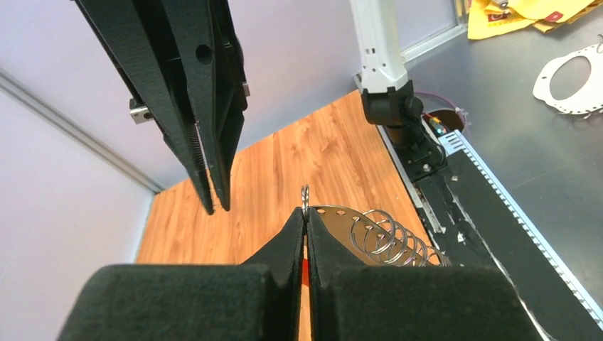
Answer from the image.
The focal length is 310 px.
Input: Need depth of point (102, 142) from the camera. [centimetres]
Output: That's 88.0 centimetres.
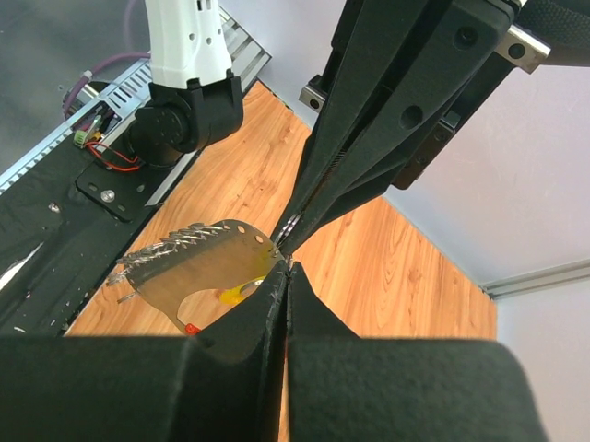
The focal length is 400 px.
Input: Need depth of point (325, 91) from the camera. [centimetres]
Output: That's 21.1 centimetres.
